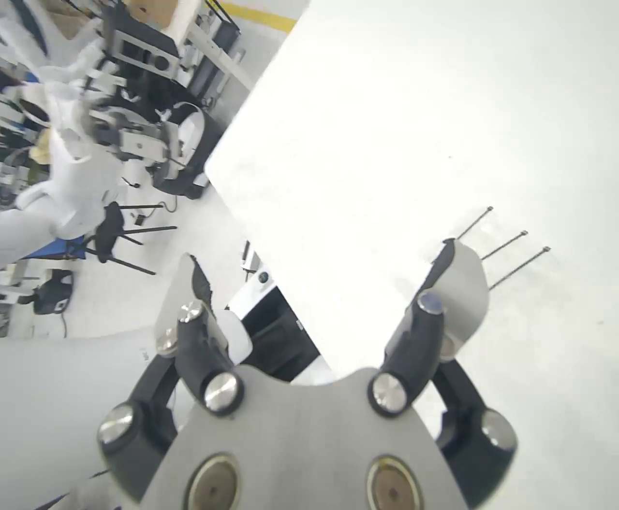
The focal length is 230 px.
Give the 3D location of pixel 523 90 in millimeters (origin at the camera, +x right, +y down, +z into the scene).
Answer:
(278, -202, 289)

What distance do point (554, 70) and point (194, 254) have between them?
2069mm

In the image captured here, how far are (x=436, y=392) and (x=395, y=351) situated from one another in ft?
0.929

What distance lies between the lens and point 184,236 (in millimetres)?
1969

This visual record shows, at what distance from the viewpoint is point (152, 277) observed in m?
2.167

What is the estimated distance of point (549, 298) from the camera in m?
0.242

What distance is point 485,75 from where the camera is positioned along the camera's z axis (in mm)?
316

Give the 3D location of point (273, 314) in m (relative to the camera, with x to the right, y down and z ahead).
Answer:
(-0.161, 0.294, 0.896)

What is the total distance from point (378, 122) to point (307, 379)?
71.0cm

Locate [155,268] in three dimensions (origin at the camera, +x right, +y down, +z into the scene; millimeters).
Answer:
(-1573, 259, 2149)

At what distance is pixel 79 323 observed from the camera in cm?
311.6

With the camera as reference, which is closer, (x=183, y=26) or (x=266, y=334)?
(x=266, y=334)

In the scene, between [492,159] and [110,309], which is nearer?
[492,159]

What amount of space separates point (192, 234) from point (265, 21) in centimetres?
189.0

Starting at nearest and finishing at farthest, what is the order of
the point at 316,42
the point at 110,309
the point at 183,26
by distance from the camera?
1. the point at 316,42
2. the point at 183,26
3. the point at 110,309

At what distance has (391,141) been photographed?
37.3 cm

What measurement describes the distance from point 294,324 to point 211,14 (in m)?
3.099

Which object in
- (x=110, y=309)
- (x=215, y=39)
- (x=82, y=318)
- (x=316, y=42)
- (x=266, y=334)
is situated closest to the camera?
(x=316, y=42)

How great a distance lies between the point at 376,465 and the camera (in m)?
0.047

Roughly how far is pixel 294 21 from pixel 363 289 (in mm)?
2129

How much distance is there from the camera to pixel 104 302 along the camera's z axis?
107.57 inches

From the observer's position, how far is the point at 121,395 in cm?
35.0
